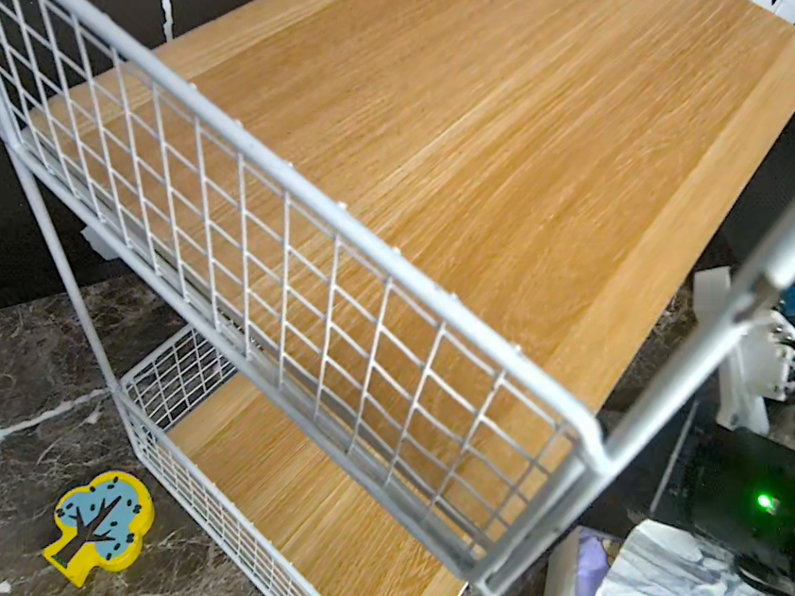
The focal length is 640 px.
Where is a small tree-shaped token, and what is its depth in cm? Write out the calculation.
Location: (104, 515)
Opposite edges: (67, 494), (133, 560)
Size in pixels = sqrt((133 - 67)^2 + (560 - 494)^2) = 93 px
Real size ≈ 5.2 cm
Depth = focal length * real size / size in pixels = 640 * 5.2 / 93 = 35.8 cm
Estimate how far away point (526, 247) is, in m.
0.201
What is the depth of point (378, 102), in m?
0.228
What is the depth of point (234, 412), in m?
0.402
